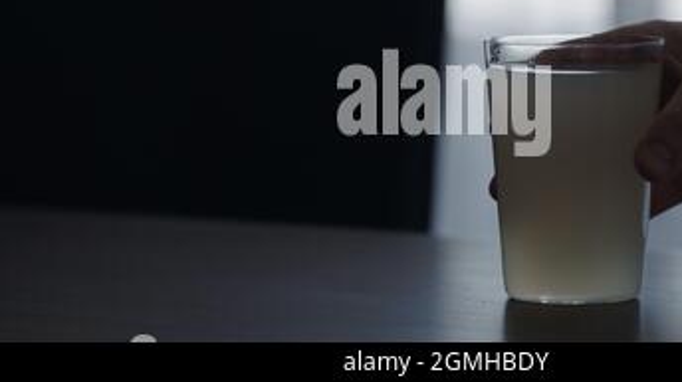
**How far would I have to move to get from the glass base at x=573, y=299 to the glass of lemonade at x=577, y=169 in a straight line?**
6.4cm

**depth of the glass of lemonade at x=577, y=169**
Estimated at 119.2cm.

**From this vantage point, how far off is the glass rim at x=575, y=50?**
118.8cm or so.

**How far is point x=651, y=135 to the glass rim at x=575, y=50?**
I get 5.3cm.

